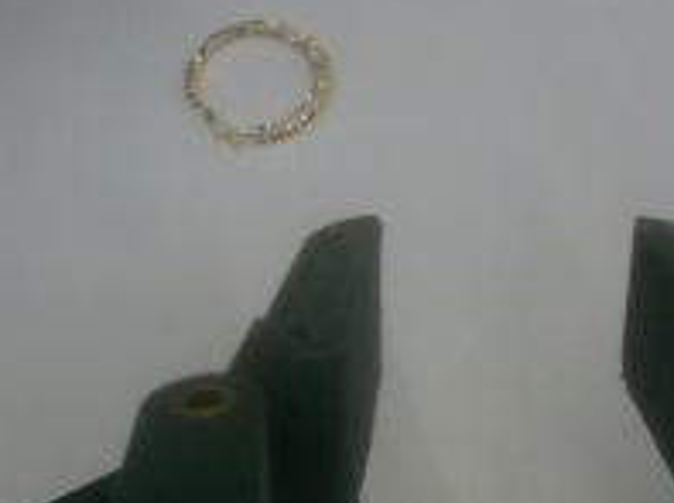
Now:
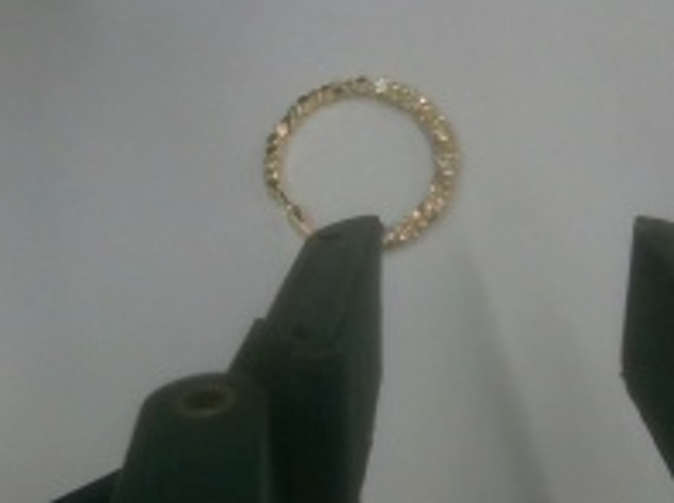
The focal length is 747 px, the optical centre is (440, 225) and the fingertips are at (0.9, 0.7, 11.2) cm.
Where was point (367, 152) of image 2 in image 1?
[264, 73]
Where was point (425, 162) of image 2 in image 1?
[306, 79]
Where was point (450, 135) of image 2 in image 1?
[324, 59]
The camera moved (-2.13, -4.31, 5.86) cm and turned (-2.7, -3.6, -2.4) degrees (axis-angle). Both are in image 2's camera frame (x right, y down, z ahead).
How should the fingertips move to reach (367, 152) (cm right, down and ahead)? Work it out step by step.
Match in image 1: (264, 73)
Lens distortion: small
Corrected for the turn = (264, 73) rotated by (2.7, 3.6, 2.4) degrees = (318, 32)
Parallax in y = 32 − 152 = -120 px
Pixels from centre = 32 − 225 = -193 px
Depth = (focal length × move down − pixels from centre × move ahead) / parallax = (747 × (-4.31) − (-193) × 5.86) / (-120) = (-3219.57 − (-1130.98)) / (-120) = -2088.59 / (-120) = 17.4 cm
Right of the camera = (x − centre x) × depth / focal length = (367 − 440) × 17.4 / 747 = -1.7 cm
Down from the camera = (y − centre y) × depth / focal length = (152 − 225) × 17.4 / 747 = -1.7 cm
From the fingertips = (right, down, depth) − fingertips = (-1.7, -1.7, 17.4) − (0.9, 0.7, 11.2) = (-2.6, -2.4, 6.2) cm
If I closed now, would that point be between the fingertips? no
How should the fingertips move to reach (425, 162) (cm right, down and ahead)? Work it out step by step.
Match in image 1: (306, 79)
Lens distortion: small
Corrected for the turn = (306, 79) rotated by (2.7, 3.6, 2.4) degrees = (360, 39)
Parallax in y = 39 − 162 = -123 px
Pixels from centre = 39 − 225 = -186 px
Depth = (focal length × move down − pixels from centre × move ahead) / parallax = (747 × (-4.31) − (-186) × 5.86) / (-123) = (-3219.57 − (-1089.96)) / (-123) = -2129.61 / (-123) = 17.3 cm
Right of the camera = (x − centre x) × depth / focal length = (425 − 440) × 17.3 / 747 = -0.3 cm
Down from the camera = (y − centre y) × depth / focal length = (162 − 225) × 17.3 / 747 = -1.5 cm
From the fingertips = (right, down, depth) − fingertips = (-0.3, -1.5, 17.3) − (0.9, 0.7, 11.2) = (-1.2, -2.2, 6.1) cm
If I closed now, would that point be between the fingertips? no
